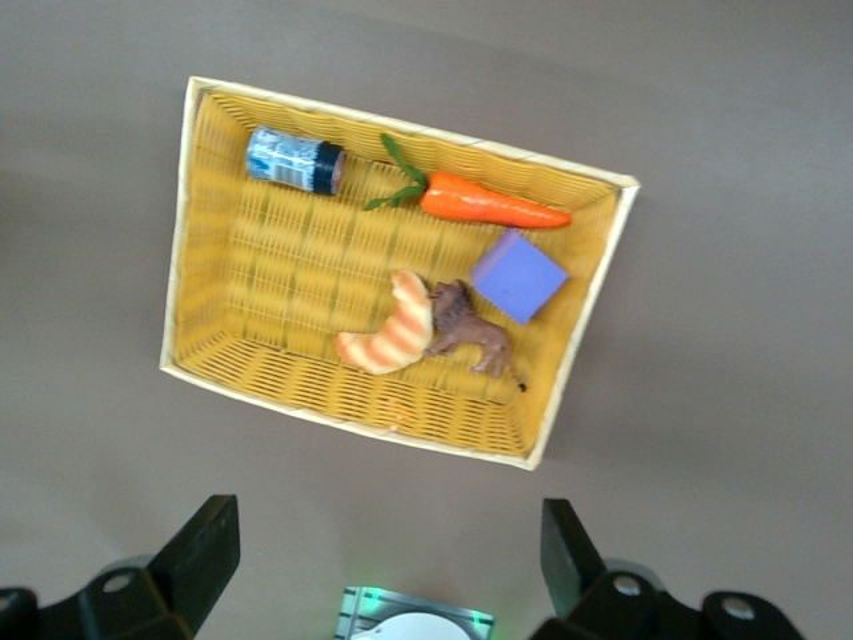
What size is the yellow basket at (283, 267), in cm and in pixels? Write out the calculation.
True size: about 38.3 cm
Edge pixels: (176, 228), (584, 326)
Apparent size = sqrt((584 - 176)^2 + (326 - 228)^2) = 420 px
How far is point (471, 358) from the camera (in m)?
0.544
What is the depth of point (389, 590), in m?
0.641
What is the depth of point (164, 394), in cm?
58.5
